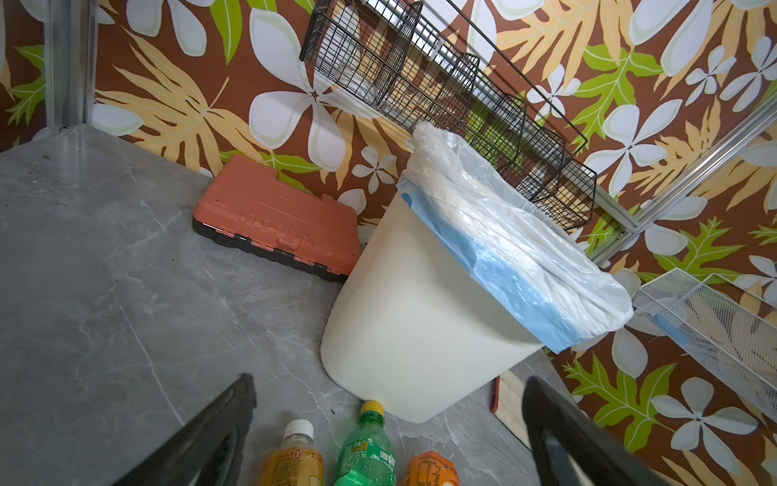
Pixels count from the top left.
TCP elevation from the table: 9.9 inches
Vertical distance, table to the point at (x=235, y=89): 6.0 inches
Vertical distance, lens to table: 13.0 inches
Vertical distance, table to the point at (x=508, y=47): 18.0 inches
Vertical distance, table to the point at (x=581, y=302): 11.1 inches
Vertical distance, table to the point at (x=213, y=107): 4.2 inches
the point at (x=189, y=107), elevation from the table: 3.4 inches
